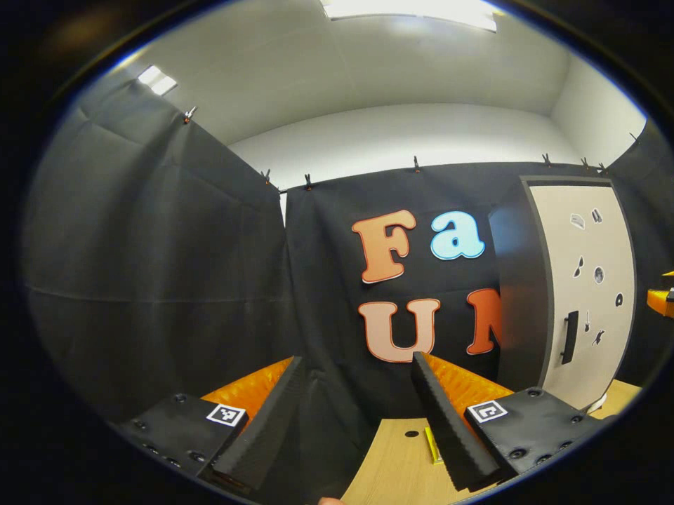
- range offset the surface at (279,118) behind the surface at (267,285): 136.8 centimetres.
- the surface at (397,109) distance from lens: 176.1 centimetres.
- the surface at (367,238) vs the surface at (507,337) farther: The surface at (367,238).
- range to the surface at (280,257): 99.0 centimetres.
